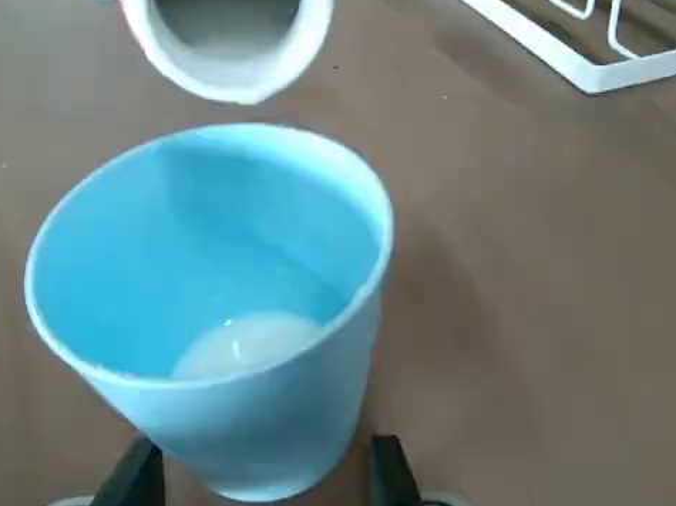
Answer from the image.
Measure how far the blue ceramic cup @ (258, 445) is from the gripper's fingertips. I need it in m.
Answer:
0.046 m
